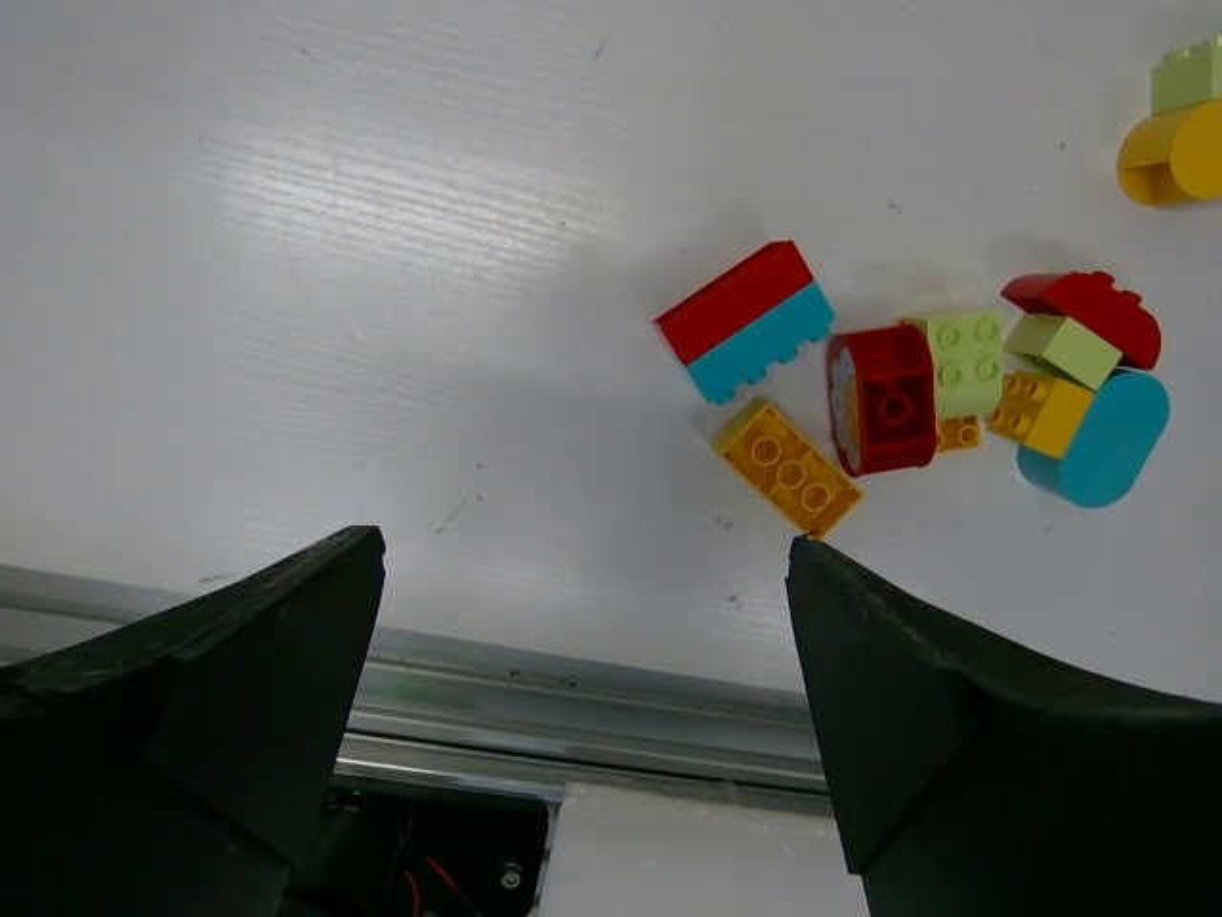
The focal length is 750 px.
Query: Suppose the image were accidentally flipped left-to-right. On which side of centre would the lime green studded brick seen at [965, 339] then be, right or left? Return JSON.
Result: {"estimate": "left"}
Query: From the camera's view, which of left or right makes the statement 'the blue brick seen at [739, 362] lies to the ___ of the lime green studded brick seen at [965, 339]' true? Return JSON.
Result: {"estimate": "left"}
